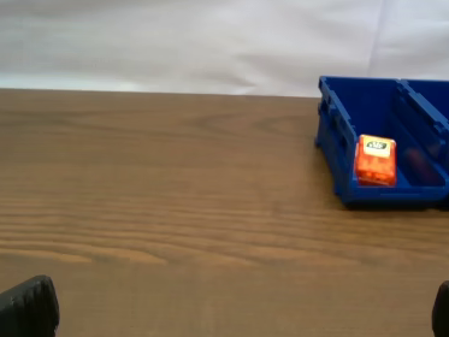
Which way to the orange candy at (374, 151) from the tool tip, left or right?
right
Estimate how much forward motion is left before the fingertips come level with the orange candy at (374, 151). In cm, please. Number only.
29.4
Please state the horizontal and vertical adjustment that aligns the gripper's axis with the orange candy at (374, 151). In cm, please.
right: 12.0; down: 9.4
